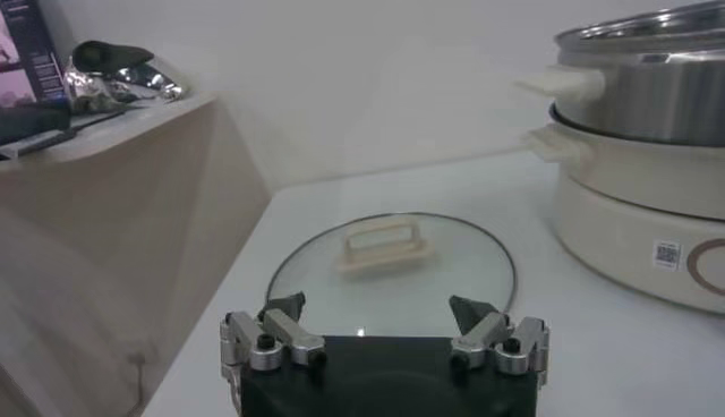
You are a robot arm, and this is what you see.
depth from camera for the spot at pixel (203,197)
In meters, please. 0.767 meters
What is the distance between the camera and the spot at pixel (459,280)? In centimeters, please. 40.5 centimeters
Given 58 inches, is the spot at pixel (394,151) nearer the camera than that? Yes
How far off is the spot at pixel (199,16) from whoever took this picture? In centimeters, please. 62.1 centimeters
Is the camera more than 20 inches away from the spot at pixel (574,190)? No
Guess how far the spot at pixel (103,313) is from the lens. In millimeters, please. 900 millimeters
